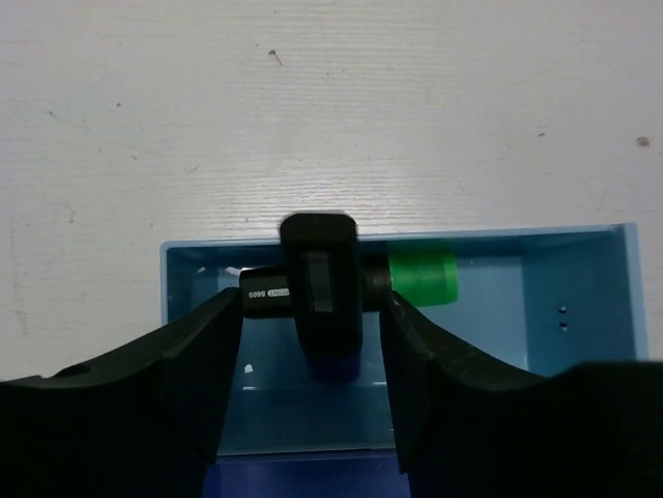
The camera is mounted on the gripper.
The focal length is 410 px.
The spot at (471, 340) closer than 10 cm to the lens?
no
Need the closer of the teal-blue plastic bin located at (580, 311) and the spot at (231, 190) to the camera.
The teal-blue plastic bin located at (580, 311) is the nearer one.
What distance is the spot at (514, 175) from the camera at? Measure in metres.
Maybe 0.217 m.
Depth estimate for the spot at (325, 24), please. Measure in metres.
It's roughly 0.223 m from the lens.
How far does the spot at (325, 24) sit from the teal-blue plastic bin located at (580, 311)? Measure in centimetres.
Just about 19.2 cm.
